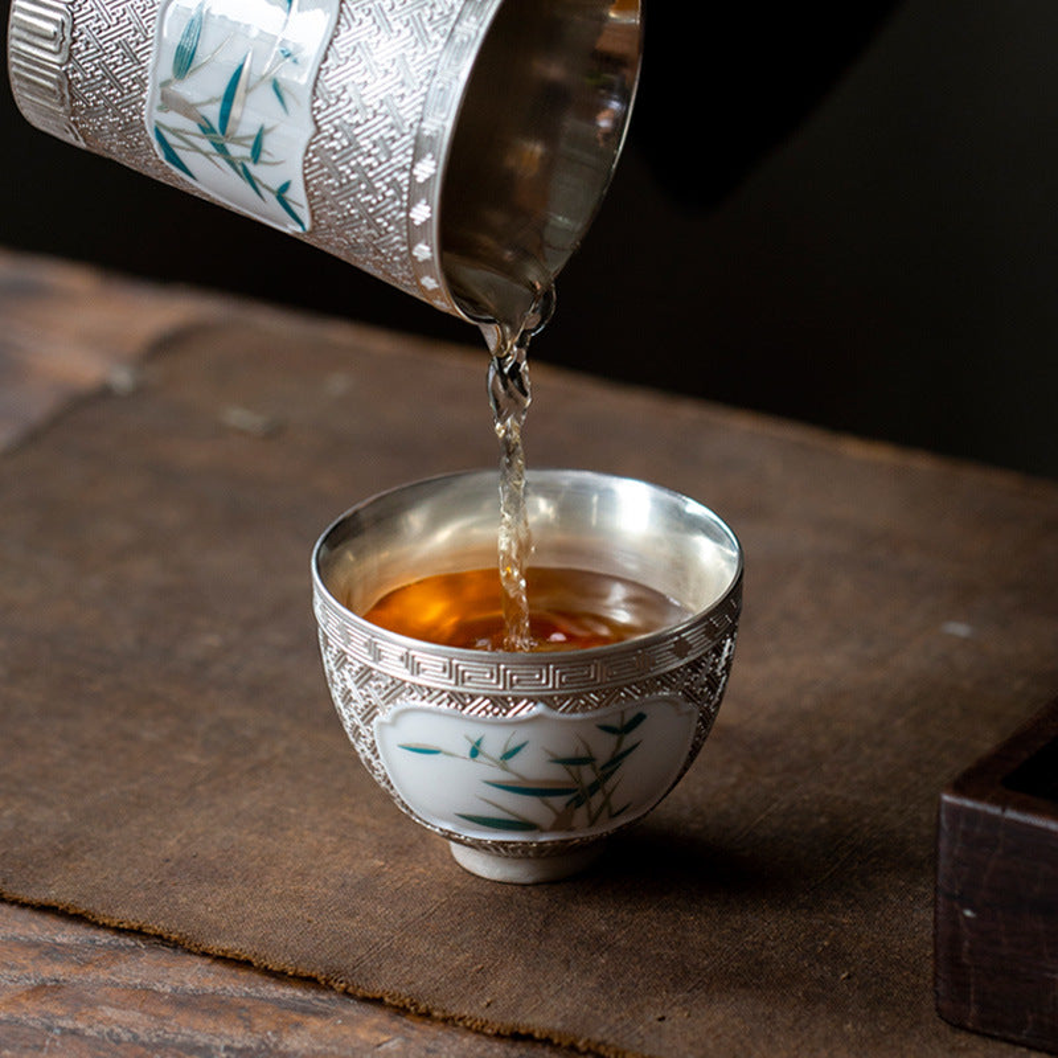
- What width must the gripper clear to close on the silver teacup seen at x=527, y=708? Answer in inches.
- 2.5 in.
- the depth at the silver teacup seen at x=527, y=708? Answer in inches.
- 15.2 in.
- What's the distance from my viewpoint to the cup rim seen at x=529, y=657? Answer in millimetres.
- 383 mm.
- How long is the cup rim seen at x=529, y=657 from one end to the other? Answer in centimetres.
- 6.6 cm.
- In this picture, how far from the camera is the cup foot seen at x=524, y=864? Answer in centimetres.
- 41.8 cm.
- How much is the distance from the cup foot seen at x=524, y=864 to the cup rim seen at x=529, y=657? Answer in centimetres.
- 5.0 cm.
